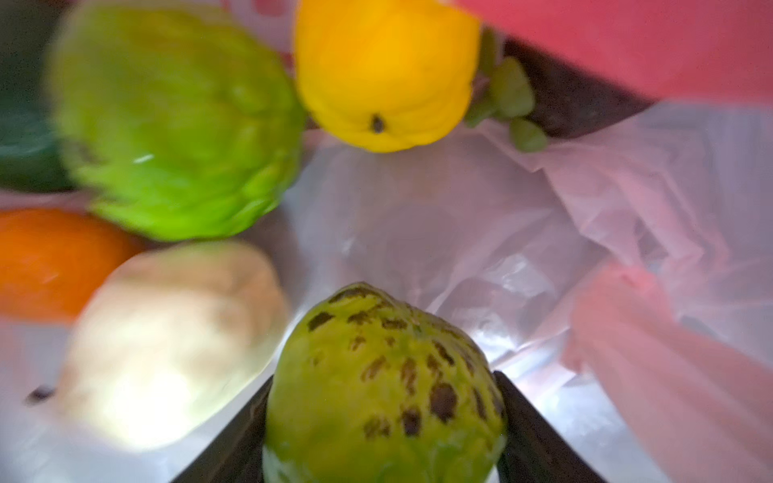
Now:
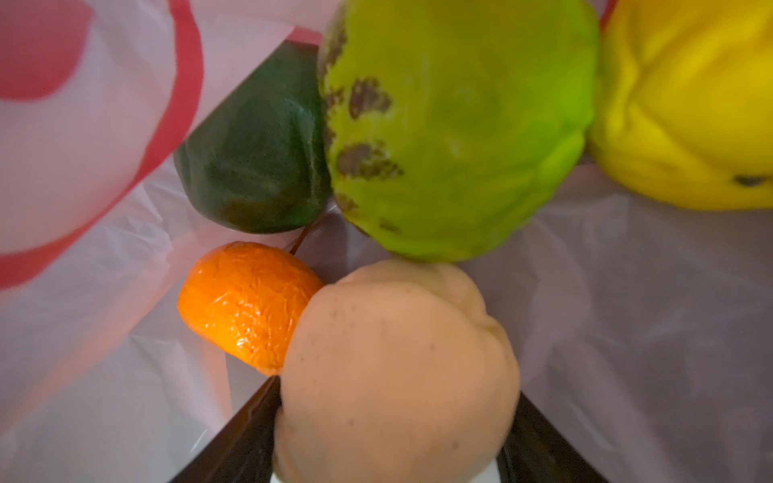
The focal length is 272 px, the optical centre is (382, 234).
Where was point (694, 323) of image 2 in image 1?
[389, 226]
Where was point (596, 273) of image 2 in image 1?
[342, 201]
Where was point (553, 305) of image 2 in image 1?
[319, 226]
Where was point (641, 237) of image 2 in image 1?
[365, 176]
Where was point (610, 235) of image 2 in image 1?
[349, 175]
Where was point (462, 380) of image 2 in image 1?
[213, 268]
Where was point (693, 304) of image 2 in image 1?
[389, 215]
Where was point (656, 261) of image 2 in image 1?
[372, 190]
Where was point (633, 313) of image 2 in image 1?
[361, 225]
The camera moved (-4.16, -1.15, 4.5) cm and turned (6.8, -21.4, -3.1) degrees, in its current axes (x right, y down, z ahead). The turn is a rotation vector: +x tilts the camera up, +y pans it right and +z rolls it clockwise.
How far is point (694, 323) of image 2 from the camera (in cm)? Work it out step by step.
In image 1: (389, 226)
Lens distortion: small
Corrected for the turn = (389, 226) rotated by (-6.8, 21.4, 3.1) degrees = (497, 263)
Shift in x = 497 - 694 = -197 px
Pixels from centre = 497 - 382 = 115 px
Depth = (focal length · move right - pixels from centre · move ahead) / shift = (272 · (-4.16) - 115 · 4.5) / (-197) = (-1131.52 - 517.5) / (-197) = -1649.02 / (-197) = 8.4 cm
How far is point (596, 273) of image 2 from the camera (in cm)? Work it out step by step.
In image 1: (342, 201)
Lens distortion: small
Corrected for the turn = (342, 201) rotated by (-6.8, 21.4, 3.1) degrees = (446, 234)
Shift in x = 446 - 596 = -150 px
Pixels from centre = 446 - 382 = 64 px
Depth = (focal length · move right - pixels from centre · move ahead) / shift = (272 · (-4.16) - 64 · 4.5) / (-150) = (-1131.52 - 288) / (-150) = -1419.52 / (-150) = 9.5 cm
